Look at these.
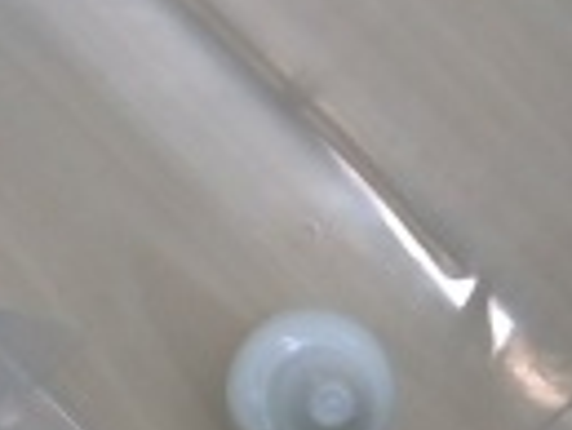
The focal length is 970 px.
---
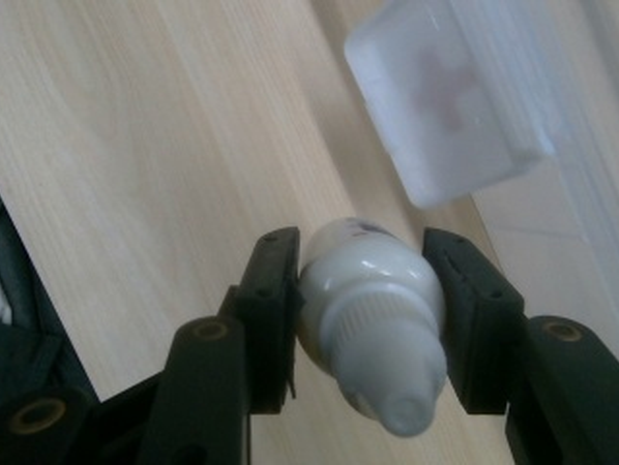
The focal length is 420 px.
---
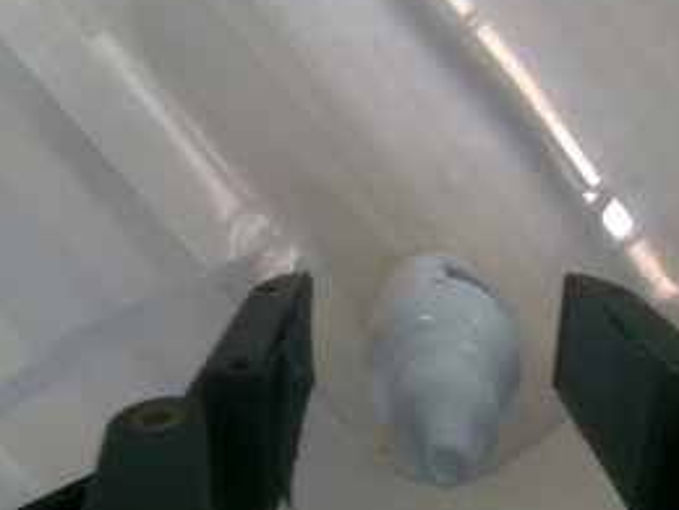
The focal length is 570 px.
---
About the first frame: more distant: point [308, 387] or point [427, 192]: point [427, 192]
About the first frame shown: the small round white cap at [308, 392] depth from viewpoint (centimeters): 19.1
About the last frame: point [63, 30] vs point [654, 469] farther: point [63, 30]
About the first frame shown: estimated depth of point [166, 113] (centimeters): 23.2
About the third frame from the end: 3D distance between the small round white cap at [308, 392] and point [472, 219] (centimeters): 6.8
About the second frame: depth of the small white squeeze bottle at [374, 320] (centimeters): 7.1
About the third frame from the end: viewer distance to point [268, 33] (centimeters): 23.7
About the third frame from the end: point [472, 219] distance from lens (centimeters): 23.4
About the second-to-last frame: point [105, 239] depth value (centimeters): 21.2
